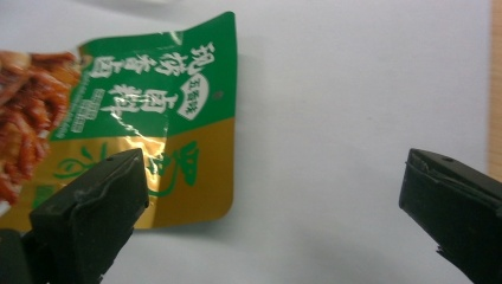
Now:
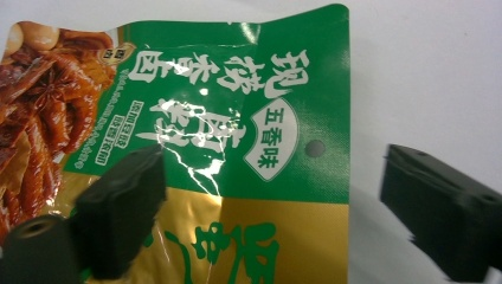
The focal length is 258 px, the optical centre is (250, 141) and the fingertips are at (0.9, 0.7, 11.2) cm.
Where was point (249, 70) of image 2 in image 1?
[177, 61]
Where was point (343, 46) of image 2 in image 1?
[233, 36]
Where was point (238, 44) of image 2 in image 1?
[169, 46]
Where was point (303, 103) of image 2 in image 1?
[212, 73]
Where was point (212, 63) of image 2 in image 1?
[151, 59]
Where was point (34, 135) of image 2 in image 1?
[21, 124]
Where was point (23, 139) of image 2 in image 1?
[13, 128]
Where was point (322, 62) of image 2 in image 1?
[222, 47]
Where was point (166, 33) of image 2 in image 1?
[115, 45]
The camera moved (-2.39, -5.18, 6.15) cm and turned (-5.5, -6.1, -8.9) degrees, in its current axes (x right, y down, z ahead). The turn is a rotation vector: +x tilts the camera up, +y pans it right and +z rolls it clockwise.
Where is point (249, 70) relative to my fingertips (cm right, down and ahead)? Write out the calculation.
In image 1: (177, 61)
Lens distortion: small
Without the rotation = (177, 61) rotated by (5.5, 6.1, 8.9) degrees = (219, 27)
Parallax in y = 27 - 70 = -43 px
Pixels from centre = 27 - 141 = -114 px
Depth = (focal length · move down - pixels from centre · move ahead) / parallax = (258 · (-5.18) - (-114) · 6.15) / (-43) = (-1336.44 - (-701.1)) / (-43) = -635.34 / (-43) = 14.8 cm
Right of the camera = (x - centre x) · depth / focal length = (249 - 250) · 14.8 / 258 = -0.1 cm
Down from the camera = (y - centre y) · depth / focal length = (70 - 141) · 14.8 / 258 = -4.1 cm
From the fingertips = (right, down, depth) - fingertips = (-0.1, -4.1, 14.8) - (0.9, 0.7, 11.2) = (-1.0, -4.8, 3.6) cm
Would the fingertips close on that exact spot? no
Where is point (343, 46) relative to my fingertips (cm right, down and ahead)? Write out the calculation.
In image 1: (233, 36)
Lens distortion: small
Without the rotation = (233, 36) rotated by (5.5, 6.1, 8.9) degrees = (279, 6)
Parallax in x = 279 - 343 = -64 px
Pixels from centre = 279 - 250 = 29 px
Depth = (focal length · move right - pixels from centre · move ahead) / parallax = (258 · (-2.39) - 29 · 6.15) / (-64) = (-616.62 - 178.35) / (-64) = -794.97 / (-64) = 12.4 cm
Right of the camera = (x - centre x) · depth / focal length = (343 - 250) · 12.4 / 258 = 4.5 cm
Down from the camera = (y - centre y) · depth / focal length = (46 - 141) · 12.4 / 258 = -4.6 cm
From the fingertips = (right, down, depth) - fingertips = (4.5, -4.6, 12.4) - (0.9, 0.7, 11.2) = (3.6, -5.3, 1.2) cm
Would the fingertips close on that exact spot? no
